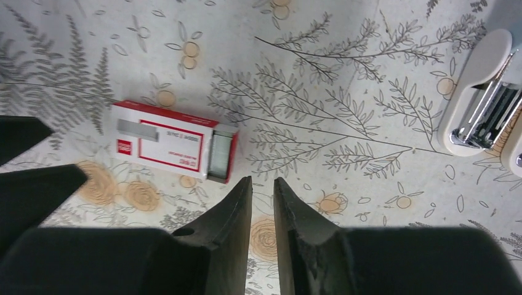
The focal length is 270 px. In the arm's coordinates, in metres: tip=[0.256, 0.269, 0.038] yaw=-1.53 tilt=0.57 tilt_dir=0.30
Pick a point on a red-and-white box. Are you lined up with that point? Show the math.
Red-and-white box: at (164, 137)
Spot straight below the gripper: (270, 161)
Gap right in the picture ≈ -0.066 m
Gap up in the picture ≈ 0.020 m
Picture right, in the arm's axes = (cos(yaw), sin(yaw)) = (cos(-1.53), sin(-1.53)) = (0.041, -0.999)
Picture up, in the arm's axes = (-sin(yaw), cos(yaw)) = (0.999, 0.041)
Move = gap right × picture right + gap up × picture up = -0.066 × (0.041, -0.999) + 0.020 × (0.999, 0.041) = (0.017, 0.067) m
Target = tip + move = (0.256, 0.269) + (0.017, 0.067) = (0.273, 0.336) m
Distance to move = √(0.017² + 0.067²) = 0.069 m
Lined up (within 0.02 m)? 0.069 ≥ 0.02, so no
